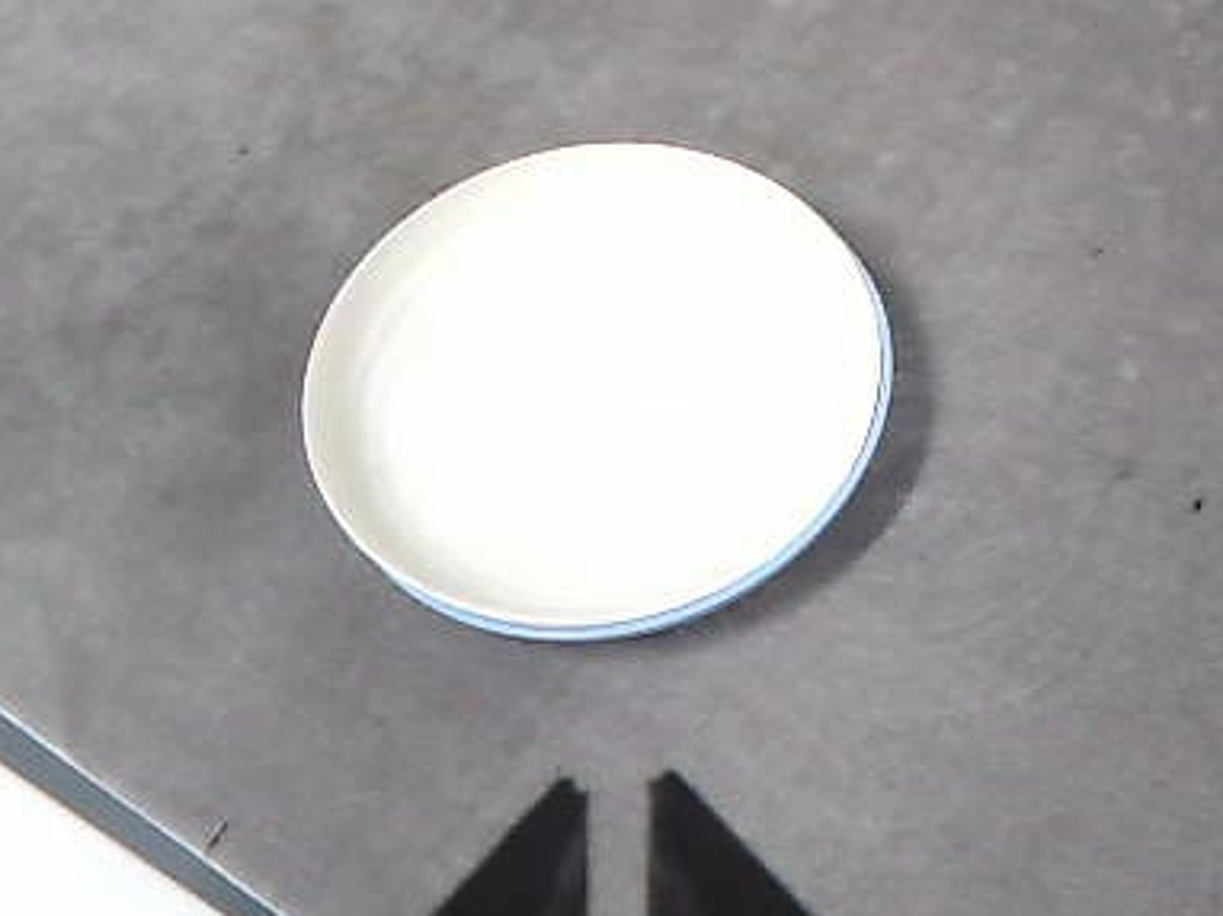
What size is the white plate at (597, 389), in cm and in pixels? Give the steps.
Actual span ≈ 19.5 cm
Edges: (402, 583), (789, 196)
Span in pixels = √((789 − 402)² + (583 − 196)²) = 547 px
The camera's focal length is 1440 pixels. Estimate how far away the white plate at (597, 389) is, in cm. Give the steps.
Depth = focal length × actual span ÷ span in pixels = 1440 × 19.5 ÷ 547 = 51.3 cm
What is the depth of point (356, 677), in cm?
48.9
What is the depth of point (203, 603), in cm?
52.1
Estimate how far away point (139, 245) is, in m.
0.629
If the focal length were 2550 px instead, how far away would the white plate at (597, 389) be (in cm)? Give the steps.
Depth = focal length × actual span ÷ span in pixels = 2550 × 19.5 ÷ 547 = 90.9 cm
